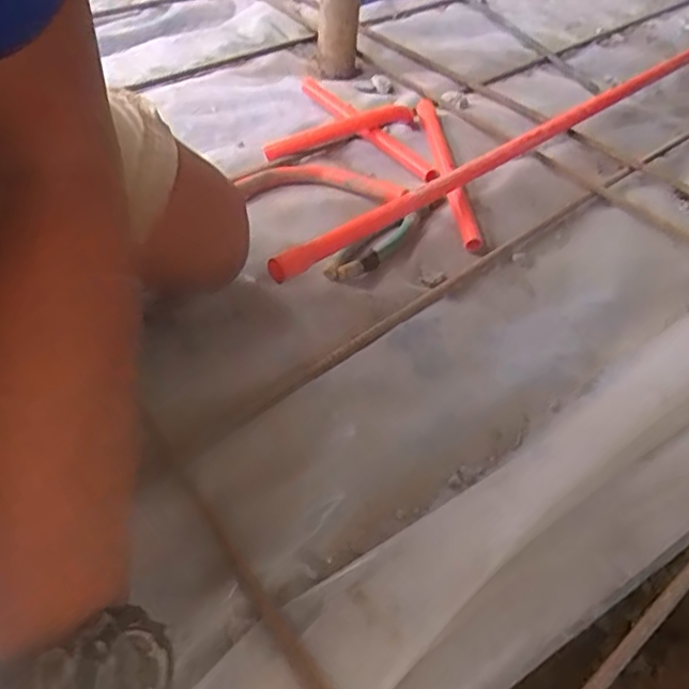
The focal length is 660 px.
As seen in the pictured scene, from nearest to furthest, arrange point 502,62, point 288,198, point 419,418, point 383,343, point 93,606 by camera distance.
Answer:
1. point 93,606
2. point 419,418
3. point 383,343
4. point 288,198
5. point 502,62

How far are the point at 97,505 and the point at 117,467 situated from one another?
0.017m

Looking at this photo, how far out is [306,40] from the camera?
1.132 meters

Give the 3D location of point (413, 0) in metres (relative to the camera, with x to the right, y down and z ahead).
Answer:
(0.148, -0.738, 1.406)

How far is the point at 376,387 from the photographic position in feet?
1.869

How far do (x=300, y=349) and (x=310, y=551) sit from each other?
0.674ft

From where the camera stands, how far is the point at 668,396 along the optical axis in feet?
1.825

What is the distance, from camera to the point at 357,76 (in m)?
1.057

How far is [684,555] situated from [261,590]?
0.326 m

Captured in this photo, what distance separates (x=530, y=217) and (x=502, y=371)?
0.257 meters

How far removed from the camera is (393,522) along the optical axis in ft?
1.594

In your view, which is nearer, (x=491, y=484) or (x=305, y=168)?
(x=491, y=484)

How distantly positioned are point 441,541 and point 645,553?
0.526ft

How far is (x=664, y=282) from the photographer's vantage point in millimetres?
765

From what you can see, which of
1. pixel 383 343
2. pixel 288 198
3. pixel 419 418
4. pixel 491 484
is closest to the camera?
pixel 491 484

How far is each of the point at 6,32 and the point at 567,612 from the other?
17.95 inches

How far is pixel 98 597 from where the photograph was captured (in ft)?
0.880

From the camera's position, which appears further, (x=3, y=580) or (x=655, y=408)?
(x=655, y=408)

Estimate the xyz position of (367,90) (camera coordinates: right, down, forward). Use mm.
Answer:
(36, -393, 1014)

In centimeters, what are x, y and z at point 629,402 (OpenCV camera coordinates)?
(24.8, 5.1, 57.0)

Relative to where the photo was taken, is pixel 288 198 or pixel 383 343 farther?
pixel 288 198

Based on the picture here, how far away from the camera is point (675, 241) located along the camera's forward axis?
2.466ft

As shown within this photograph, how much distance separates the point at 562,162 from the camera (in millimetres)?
871
